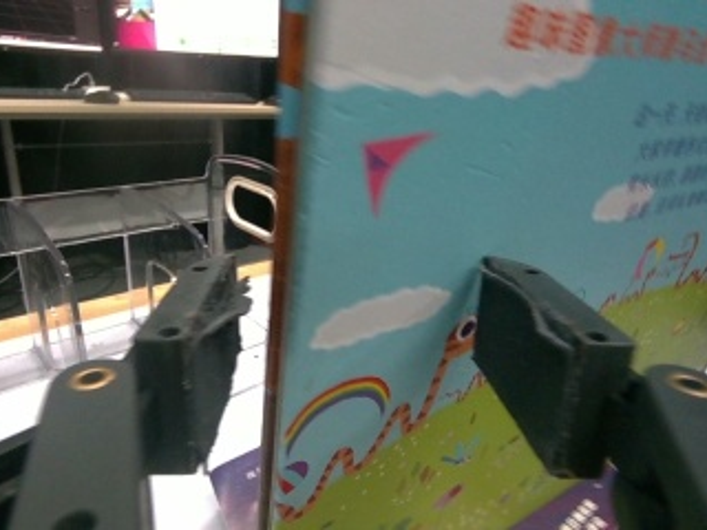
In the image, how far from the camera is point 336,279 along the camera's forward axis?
92 mm

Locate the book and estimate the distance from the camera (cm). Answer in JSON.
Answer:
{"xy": [507, 166], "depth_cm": 9.0}

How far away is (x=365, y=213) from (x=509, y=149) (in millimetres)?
29

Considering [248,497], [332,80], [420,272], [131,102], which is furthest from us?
[131,102]

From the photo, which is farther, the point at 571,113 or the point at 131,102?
the point at 131,102

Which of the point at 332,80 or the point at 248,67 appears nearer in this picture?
the point at 332,80

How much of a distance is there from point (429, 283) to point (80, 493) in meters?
0.065

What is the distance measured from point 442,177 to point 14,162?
178.8 cm

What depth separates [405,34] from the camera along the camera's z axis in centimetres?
7.9

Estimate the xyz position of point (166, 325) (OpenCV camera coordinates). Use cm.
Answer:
(-2.9, 0.9, 7.2)

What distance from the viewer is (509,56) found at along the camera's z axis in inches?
3.72

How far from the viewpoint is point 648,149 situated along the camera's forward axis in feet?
0.462

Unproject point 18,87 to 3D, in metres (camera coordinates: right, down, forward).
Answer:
(-1.098, -0.585, 1.475)

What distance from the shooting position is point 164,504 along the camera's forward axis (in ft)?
0.813

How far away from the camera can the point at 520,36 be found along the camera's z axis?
94 millimetres

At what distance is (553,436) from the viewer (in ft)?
0.249

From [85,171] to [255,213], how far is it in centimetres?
90.8

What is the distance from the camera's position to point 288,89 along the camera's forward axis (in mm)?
76
